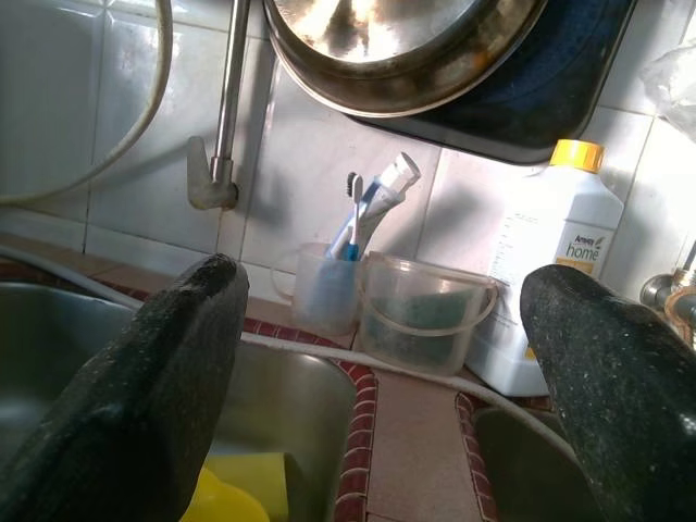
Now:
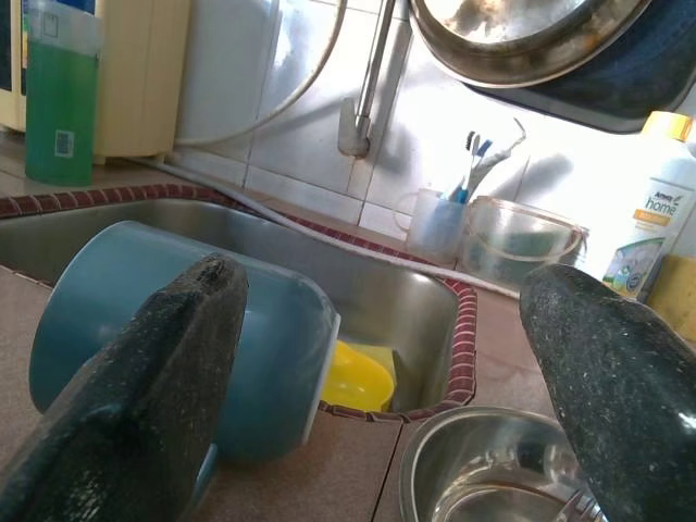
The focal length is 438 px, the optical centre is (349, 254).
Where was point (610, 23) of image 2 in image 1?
[500, 38]
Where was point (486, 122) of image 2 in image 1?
[374, 159]
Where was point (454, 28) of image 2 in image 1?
[319, 46]
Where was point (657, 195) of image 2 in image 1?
[577, 239]
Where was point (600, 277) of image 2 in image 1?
[524, 344]
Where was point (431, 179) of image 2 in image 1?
[317, 230]
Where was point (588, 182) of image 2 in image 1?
[498, 221]
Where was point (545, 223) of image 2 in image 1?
[452, 285]
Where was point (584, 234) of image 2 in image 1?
[501, 290]
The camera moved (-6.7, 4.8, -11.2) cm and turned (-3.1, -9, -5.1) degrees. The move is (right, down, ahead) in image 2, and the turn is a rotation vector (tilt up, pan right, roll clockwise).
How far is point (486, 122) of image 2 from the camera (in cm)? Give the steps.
Same point in image 1: (374, 159)
Lens distortion: small
Corrected for the turn = (374, 159) rotated by (3.1, 9, 5.1) degrees = (455, 137)
Disparity in x = 455 - 486 = -31 px
Pixels from centre = 455 - 349 = 106 px
Depth = (focal length * move right - pixels from centre * move ahead) / disparity = (438 * (-6.7) - 106 * (-11.2)) / (-31) = (-2934.6 - (-1187.2)) / (-31) = -1747.4 / (-31) = 56.4 cm
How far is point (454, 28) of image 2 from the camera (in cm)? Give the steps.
Same point in image 1: (319, 46)
Lens distortion: small
Corrected for the turn = (319, 46) rotated by (3.1, 9, 5.1) degrees = (408, 16)
Disparity in x = 408 - 454 = -46 px
Pixels from centre = 408 - 349 = 59 px
Depth = (focal length * move right - pixels from centre * move ahead) / disparity = (438 * (-6.7) - 59 * (-11.2)) / (-46) = (-2934.6 - (-660.8)) / (-46) = -2273.8 / (-46) = 49.4 cm
